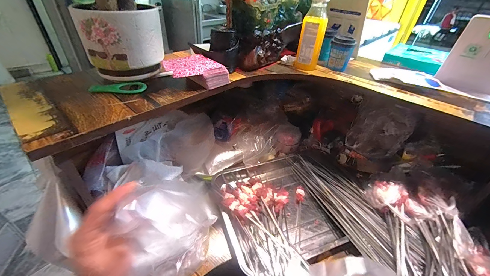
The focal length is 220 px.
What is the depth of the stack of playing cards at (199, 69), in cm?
44.6
